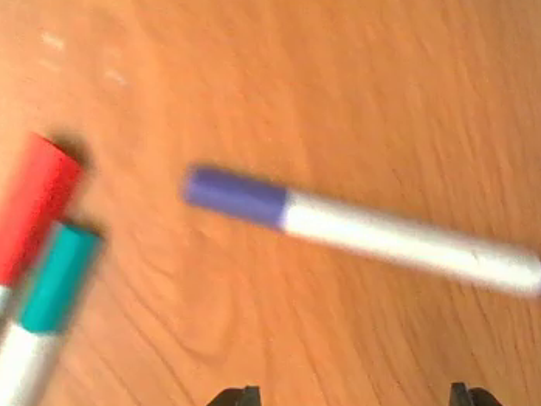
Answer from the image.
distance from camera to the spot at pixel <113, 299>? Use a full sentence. The camera's distance to the spot at pixel <113, 299> comes out to 0.187 metres.
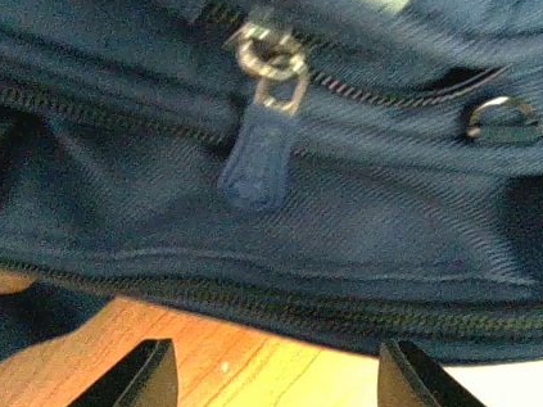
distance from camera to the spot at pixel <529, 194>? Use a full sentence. The camera's distance to the spot at pixel <529, 194> comes out to 0.101 metres.
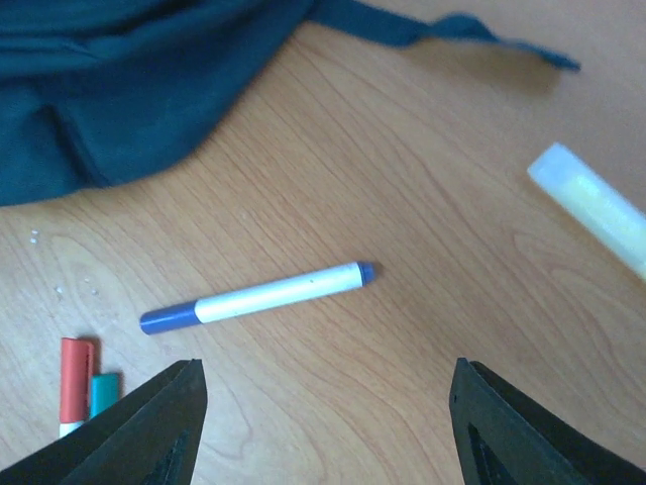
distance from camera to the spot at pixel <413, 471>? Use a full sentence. The camera's distance to the spot at pixel <413, 471> comes out to 0.193 metres.
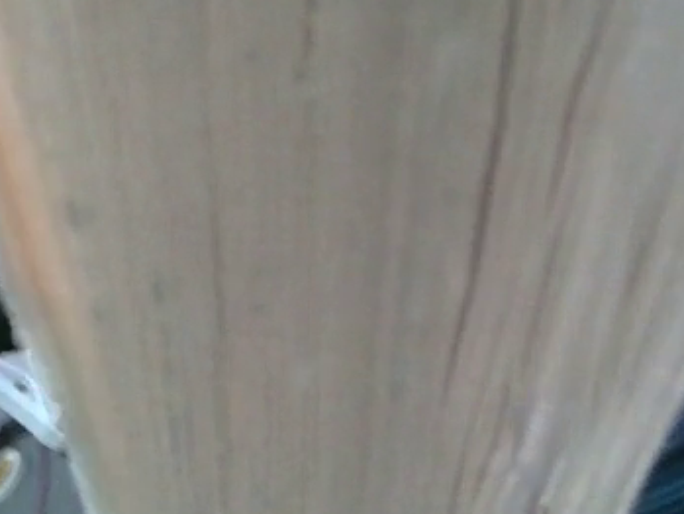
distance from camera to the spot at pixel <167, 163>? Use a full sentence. The camera's distance to the spot at pixel <167, 163> comes out to 0.047 metres.
